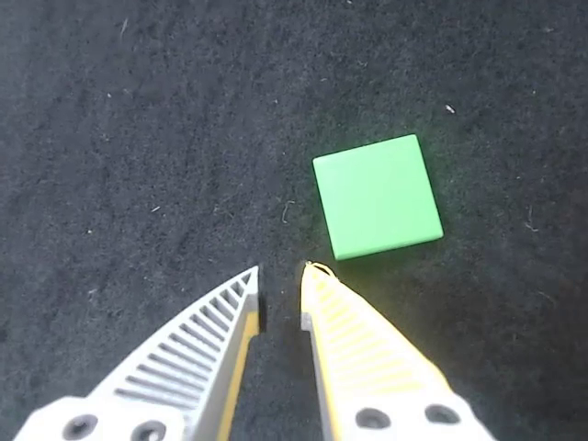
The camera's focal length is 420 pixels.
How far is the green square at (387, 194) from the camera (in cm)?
13.4
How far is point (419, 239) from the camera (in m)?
0.132
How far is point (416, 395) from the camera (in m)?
0.080
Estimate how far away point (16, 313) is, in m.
0.156
